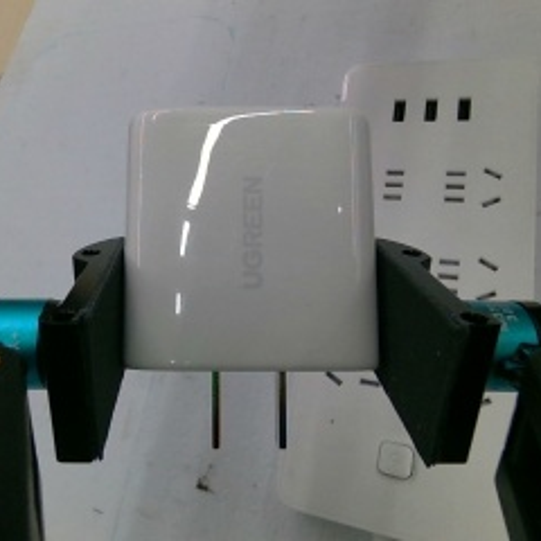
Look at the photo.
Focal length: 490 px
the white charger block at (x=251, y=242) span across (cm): 4
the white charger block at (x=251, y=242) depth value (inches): 3
